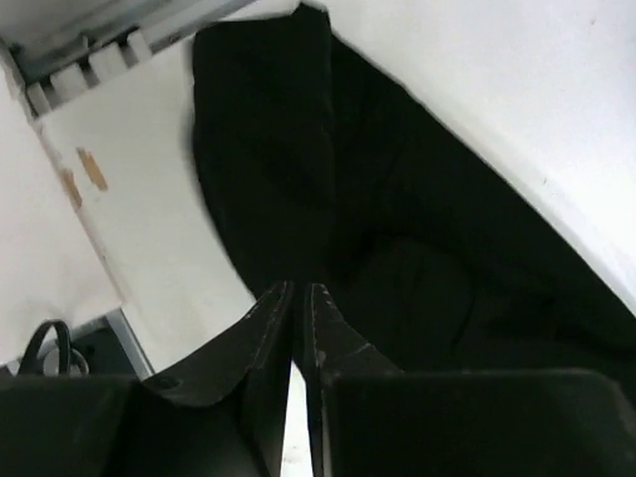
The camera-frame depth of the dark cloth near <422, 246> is 0.301 meters.
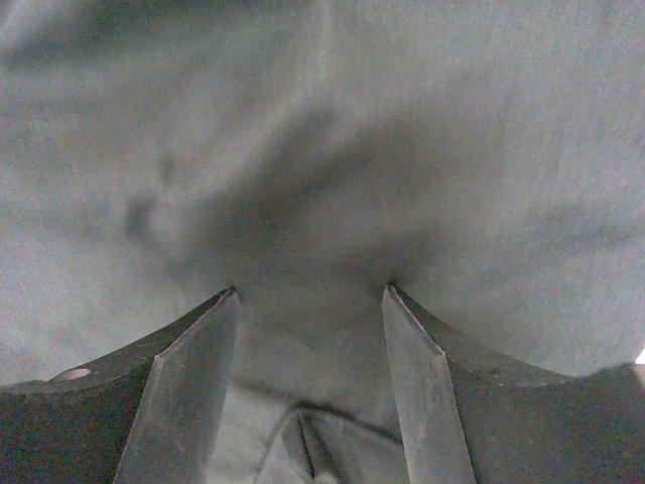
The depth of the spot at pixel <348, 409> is 0.184 meters.
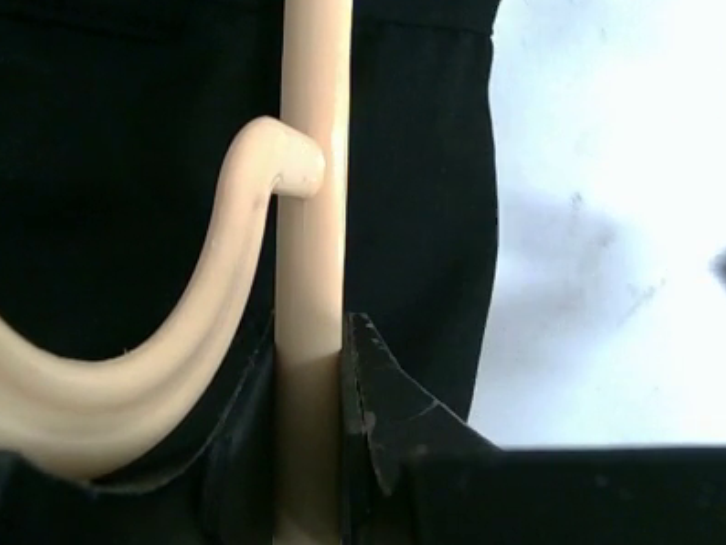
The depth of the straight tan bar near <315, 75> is 0.120 meters.
